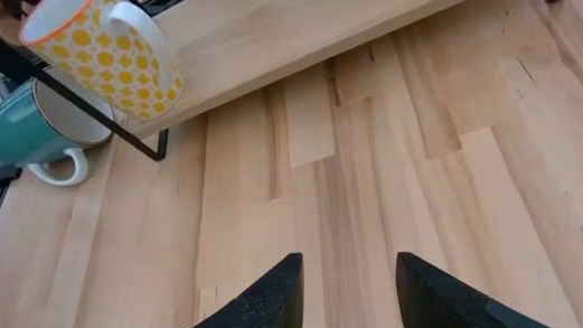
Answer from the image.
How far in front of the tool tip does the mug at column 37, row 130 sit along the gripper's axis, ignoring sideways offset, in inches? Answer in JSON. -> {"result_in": 11.8}
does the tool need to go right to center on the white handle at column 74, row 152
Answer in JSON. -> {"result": false}
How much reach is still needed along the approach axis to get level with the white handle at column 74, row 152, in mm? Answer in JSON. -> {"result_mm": 315}
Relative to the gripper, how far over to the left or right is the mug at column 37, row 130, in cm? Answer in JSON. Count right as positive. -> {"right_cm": -32.0}
